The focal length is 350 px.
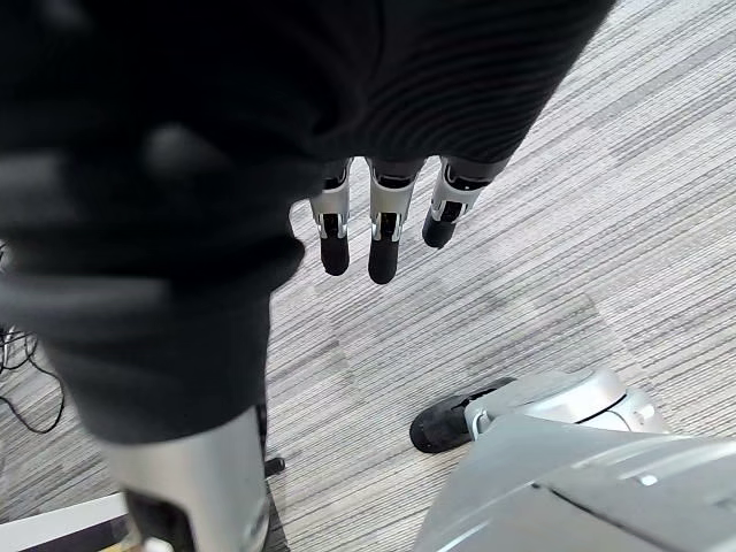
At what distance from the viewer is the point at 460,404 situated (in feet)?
1.656

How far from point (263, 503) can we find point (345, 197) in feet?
0.338

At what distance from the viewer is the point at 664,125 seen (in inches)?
19.89

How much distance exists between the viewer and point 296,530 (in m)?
0.582

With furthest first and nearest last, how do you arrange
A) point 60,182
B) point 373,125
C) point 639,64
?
point 639,64 → point 373,125 → point 60,182

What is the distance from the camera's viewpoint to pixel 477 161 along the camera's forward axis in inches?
3.91

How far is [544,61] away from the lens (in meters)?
0.058

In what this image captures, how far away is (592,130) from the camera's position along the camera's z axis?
1.767ft

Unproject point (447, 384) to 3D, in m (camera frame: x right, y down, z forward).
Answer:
(0.142, 0.148, 0.542)

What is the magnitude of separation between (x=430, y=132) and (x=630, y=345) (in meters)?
0.544

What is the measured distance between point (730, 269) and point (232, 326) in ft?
2.111

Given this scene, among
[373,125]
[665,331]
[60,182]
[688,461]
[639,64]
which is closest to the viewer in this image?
[60,182]

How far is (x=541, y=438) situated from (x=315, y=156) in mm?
205

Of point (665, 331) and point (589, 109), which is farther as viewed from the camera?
point (589, 109)

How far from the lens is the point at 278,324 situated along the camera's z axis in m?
0.670

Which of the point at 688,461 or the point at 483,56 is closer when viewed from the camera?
the point at 483,56

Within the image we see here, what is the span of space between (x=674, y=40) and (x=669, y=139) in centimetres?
17.3

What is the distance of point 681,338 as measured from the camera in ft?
1.480

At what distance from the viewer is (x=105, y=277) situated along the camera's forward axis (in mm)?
44

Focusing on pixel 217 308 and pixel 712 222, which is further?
pixel 712 222

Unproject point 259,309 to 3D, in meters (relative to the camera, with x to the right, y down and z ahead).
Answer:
(-0.016, 0.003, 0.057)

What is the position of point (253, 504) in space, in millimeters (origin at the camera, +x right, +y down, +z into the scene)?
(-20, 41, 67)

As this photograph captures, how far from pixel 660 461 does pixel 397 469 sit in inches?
18.98
